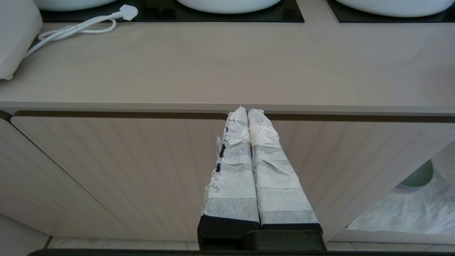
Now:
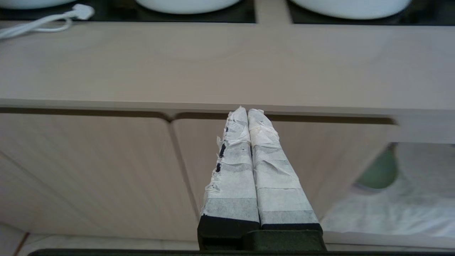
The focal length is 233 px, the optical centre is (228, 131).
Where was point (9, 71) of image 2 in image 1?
[64, 73]
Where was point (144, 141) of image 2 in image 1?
[199, 142]
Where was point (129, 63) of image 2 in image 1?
[184, 63]
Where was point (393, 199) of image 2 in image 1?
[429, 197]
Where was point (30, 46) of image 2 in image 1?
[79, 48]
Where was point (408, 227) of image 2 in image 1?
[442, 225]
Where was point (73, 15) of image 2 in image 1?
[118, 16]
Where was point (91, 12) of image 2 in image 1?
[136, 12]
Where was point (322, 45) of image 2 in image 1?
[374, 44]
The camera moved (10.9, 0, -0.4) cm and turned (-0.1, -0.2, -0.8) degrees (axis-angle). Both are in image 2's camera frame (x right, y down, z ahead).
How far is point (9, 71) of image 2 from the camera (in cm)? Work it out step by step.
Match in image 1: (64, 73)
Lens distortion: small
With the camera's turn undone = (64, 73) rotated by (0.1, 0.2, 0.8) degrees = (66, 70)
Shift in x = 66 − 9 = 57 px
Pixels from centre = 66 − 228 = -162 px
Depth = (focal length × move right − pixels from centre × move ahead) ÷ shift = (233 × 10.9 − (-162) × (-0.4)) ÷ 57 = (2539.7 − 64.8) ÷ 57 = 2474.9 ÷ 57 = 43.4 cm
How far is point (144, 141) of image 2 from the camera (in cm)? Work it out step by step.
Match in image 1: (199, 142)
Lens distortion: small
With the camera's turn undone = (199, 142) rotated by (0.1, 0.2, 0.8) degrees = (200, 141)
Shift in x = 200 − 144 = 56 px
Pixels from centre = 200 − 228 = -28 px
Depth = (focal length × move right − pixels from centre × move ahead) ÷ shift = (233 × 10.9 − (-28) × (-0.4)) ÷ 56 = (2539.7 − 11.2) ÷ 56 = 2528.5 ÷ 56 = 45.2 cm
